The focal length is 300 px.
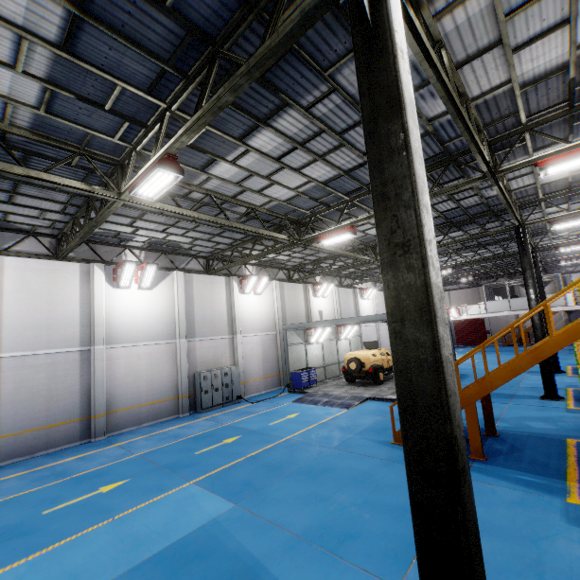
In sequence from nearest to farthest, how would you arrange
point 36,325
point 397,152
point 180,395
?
point 397,152, point 36,325, point 180,395

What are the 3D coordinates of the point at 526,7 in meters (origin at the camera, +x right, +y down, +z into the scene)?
(4.03, -4.82, 5.25)

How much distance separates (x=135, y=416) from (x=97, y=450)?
9.16ft

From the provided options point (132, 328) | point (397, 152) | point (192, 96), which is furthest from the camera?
point (132, 328)

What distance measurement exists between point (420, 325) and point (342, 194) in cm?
1006

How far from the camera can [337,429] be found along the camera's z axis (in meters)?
12.0

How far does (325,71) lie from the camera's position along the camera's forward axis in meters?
6.22

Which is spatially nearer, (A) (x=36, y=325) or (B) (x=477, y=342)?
(A) (x=36, y=325)

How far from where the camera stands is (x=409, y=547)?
5318 millimetres

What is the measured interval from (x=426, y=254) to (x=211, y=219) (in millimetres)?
9047

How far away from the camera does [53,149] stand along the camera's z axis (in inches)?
312

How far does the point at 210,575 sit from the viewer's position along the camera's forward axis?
5.06m

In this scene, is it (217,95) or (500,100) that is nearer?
(217,95)

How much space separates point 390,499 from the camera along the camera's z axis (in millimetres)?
6853

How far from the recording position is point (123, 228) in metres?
13.5

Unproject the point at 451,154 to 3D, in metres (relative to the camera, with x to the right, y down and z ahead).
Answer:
(5.13, -4.28, 9.67)

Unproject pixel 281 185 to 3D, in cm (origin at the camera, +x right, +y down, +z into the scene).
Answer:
(-30, -366, 1074)

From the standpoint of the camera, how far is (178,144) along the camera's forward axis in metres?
6.30

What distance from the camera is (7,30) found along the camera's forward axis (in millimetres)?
4973

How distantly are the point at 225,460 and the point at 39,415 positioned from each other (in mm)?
8301

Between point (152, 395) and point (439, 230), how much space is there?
18332mm

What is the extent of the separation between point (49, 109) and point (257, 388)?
17726mm

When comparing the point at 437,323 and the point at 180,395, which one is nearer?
the point at 437,323
